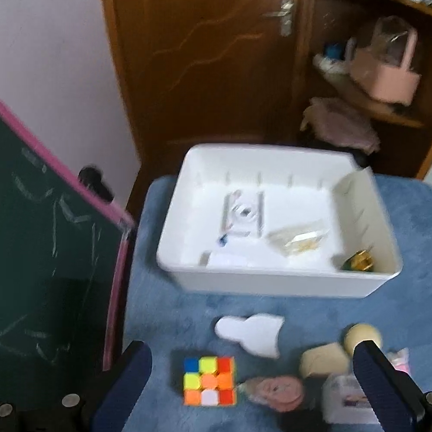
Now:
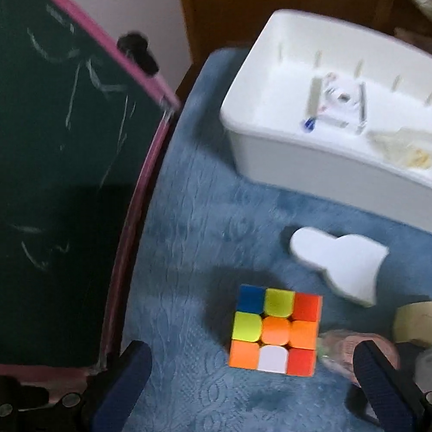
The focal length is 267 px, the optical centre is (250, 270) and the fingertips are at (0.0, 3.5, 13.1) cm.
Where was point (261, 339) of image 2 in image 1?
[201, 387]
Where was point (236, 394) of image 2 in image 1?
[200, 428]
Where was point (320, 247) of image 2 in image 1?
[235, 328]
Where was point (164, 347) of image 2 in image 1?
[149, 405]
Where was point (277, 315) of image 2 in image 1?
[208, 372]
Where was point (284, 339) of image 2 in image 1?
[214, 385]
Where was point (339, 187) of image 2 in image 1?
[241, 287]
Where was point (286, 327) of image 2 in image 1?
[214, 378]
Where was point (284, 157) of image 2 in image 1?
[200, 278]
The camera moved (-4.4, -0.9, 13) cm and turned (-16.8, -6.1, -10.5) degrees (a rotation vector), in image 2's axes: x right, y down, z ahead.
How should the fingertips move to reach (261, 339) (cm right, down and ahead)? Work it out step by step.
In image 1: (201, 387)
Lens distortion: too large to triangulate
Depth: about 16.3 cm
Right of the camera = (x - centre x) * depth / focal length = (261 - 250) * 16.3 / 267 = 0.7 cm
Down from the camera = (y - centre y) * depth / focal length = (339 - 270) * 16.3 / 267 = 4.2 cm
Offset = (right, down, depth) - fingertips = (0.7, 4.2, 16.3) - (0.0, 3.5, 13.1) = (0.7, 0.7, 3.2) cm
Would closing now pinch that exact spot? no
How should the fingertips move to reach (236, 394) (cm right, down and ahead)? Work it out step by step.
In image 1: (200, 428)
Lens distortion: too large to triangulate
Depth: about 20.2 cm
Right of the camera: about -1.1 cm
Down from the camera: about 10.2 cm
Offset = (right, down, depth) - fingertips = (-1.1, 10.2, 20.2) - (0.0, 3.5, 13.1) = (-1.1, 6.7, 7.1) cm
Would closing now pinch that exact spot? no
